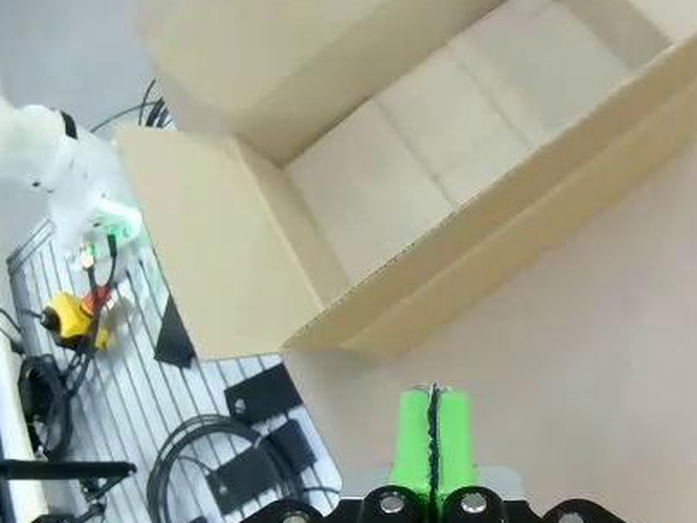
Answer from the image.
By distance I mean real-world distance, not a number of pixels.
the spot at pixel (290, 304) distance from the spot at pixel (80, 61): 88.7 inches
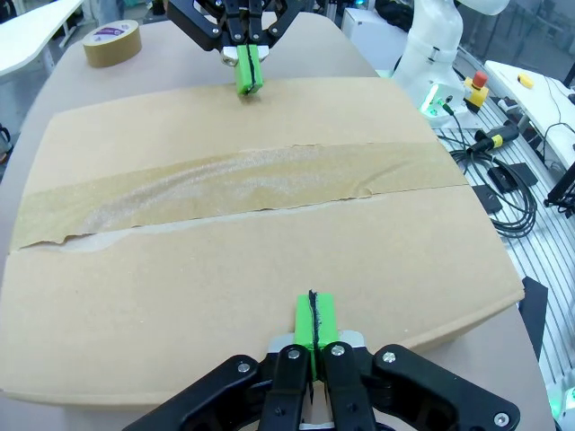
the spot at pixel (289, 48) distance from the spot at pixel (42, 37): 27.6 inches
